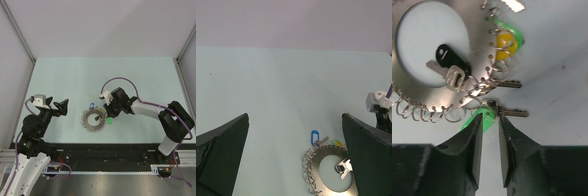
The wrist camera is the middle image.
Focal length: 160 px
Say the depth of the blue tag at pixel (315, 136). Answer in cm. 44
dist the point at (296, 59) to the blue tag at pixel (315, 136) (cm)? 37
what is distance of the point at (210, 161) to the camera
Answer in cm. 9
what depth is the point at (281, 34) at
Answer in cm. 68
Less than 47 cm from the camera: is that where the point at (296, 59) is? nope
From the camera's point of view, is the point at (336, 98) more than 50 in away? nope
